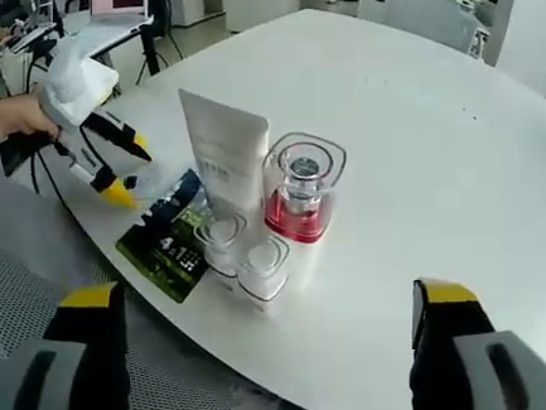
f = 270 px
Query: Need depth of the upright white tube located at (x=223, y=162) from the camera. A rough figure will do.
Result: 146 millimeters
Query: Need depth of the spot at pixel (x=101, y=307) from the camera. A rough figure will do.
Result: 79 millimeters
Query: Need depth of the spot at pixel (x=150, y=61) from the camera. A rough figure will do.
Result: 666 millimeters
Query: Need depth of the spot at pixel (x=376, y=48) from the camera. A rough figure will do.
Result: 634 millimeters
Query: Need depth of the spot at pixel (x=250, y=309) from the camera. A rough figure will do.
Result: 240 millimeters
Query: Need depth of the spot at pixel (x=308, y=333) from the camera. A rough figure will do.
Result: 224 millimeters
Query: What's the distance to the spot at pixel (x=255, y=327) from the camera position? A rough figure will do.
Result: 229 millimeters
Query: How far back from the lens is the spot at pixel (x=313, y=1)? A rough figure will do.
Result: 2387 millimeters
